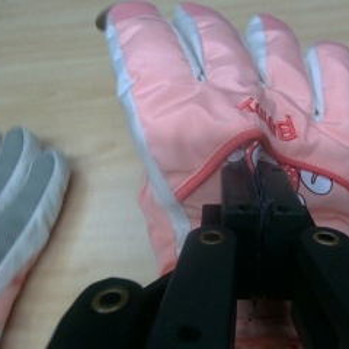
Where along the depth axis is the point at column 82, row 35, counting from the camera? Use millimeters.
335 mm.

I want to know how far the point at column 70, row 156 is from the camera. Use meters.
0.256 m.

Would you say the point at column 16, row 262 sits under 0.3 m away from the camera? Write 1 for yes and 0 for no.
1

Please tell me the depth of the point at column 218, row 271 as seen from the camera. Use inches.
2.4 in.

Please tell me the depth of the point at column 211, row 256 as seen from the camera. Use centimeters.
6.5 cm.

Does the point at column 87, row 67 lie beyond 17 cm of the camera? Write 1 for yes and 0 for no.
1

